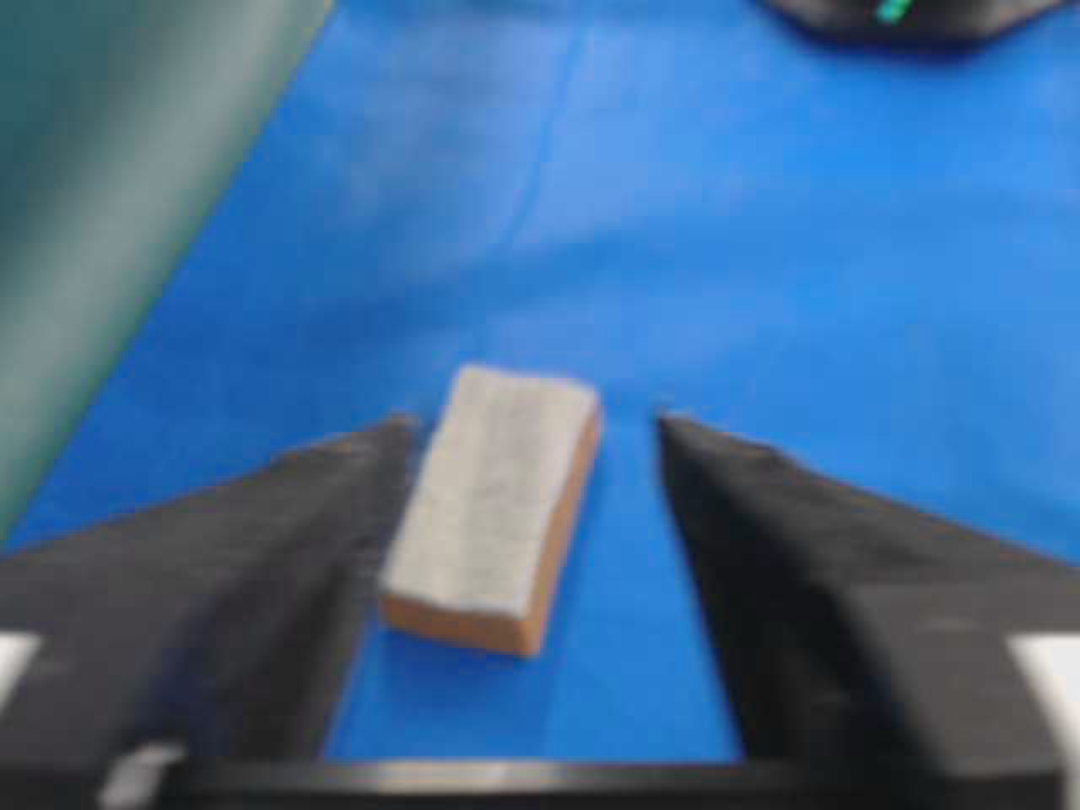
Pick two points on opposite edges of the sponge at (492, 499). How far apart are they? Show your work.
Physical span ≈ 9.9 cm
Edge pixels: (453, 643), (526, 378)
Span in pixels = √((526 − 453)² + (643 − 378)²) = 275 px
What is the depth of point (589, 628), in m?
0.374
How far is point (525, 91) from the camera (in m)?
0.602
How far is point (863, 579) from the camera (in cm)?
9.4
